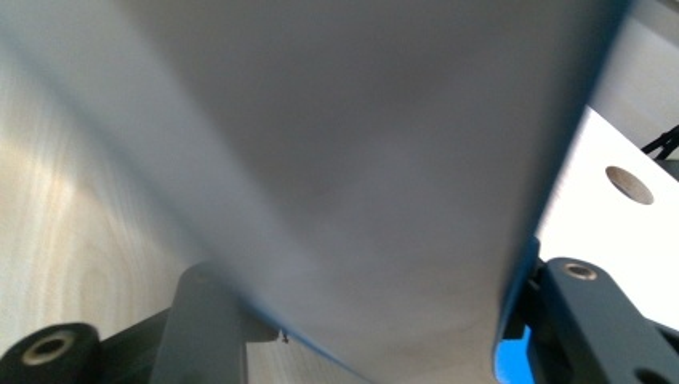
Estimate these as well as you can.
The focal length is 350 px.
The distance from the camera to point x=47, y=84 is 22 cm.
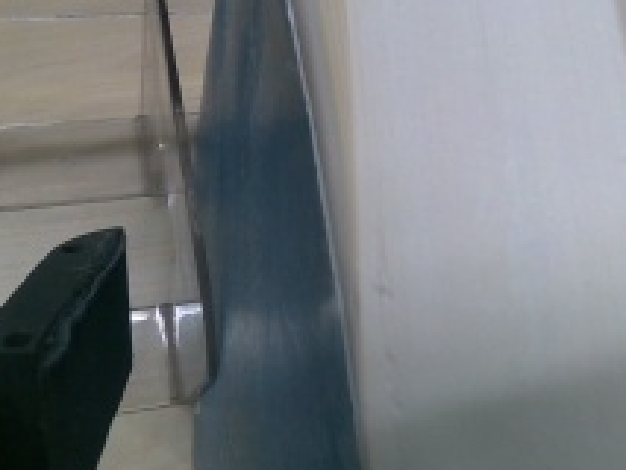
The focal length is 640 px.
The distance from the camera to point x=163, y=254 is 30 cm.
